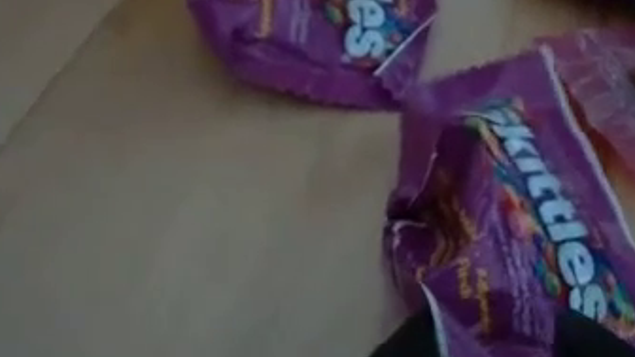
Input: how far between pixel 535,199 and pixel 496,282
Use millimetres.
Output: 20 mm
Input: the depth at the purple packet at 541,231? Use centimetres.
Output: 10.6 cm
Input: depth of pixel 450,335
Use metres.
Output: 0.098 m
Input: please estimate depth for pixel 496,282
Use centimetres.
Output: 9.9 cm
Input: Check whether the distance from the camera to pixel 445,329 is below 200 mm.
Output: Yes
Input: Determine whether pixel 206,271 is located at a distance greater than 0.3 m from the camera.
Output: No
